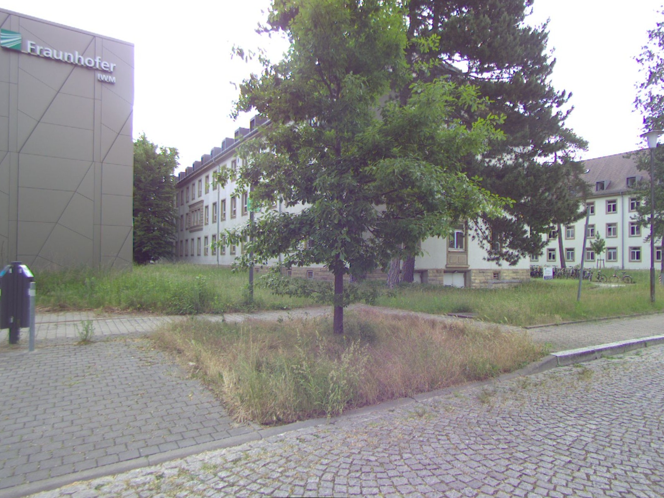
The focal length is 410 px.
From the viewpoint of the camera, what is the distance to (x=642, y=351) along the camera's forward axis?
24.9 ft

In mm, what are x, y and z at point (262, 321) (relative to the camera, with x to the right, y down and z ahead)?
(-1553, 1525, 8931)

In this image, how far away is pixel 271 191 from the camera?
8510 mm

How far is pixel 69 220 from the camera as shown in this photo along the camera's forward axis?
15.4 metres

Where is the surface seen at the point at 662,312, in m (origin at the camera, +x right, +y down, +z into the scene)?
(9.31, 1.72, 12.05)

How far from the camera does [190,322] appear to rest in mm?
8149

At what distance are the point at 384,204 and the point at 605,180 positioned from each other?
238 ft

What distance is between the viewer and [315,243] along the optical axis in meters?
6.03

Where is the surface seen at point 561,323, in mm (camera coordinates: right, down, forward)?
(5193, 1619, 9566)

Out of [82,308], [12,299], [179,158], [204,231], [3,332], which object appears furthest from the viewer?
[179,158]

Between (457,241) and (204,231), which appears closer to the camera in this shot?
(457,241)

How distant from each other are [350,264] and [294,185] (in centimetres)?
168

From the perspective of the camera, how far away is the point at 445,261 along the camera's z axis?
27327 millimetres

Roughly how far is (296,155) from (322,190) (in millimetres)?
1351

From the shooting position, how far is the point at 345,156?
7345 mm

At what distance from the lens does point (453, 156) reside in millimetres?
7328

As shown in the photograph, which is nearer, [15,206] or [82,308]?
[82,308]

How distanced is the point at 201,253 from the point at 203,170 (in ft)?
31.2

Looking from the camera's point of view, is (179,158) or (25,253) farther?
(179,158)

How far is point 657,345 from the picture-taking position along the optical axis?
8.01m

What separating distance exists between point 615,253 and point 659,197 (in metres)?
31.2

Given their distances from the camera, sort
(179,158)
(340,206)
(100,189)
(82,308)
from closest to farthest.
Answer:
(340,206) → (82,308) → (100,189) → (179,158)

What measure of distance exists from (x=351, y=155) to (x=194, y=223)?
46710 millimetres
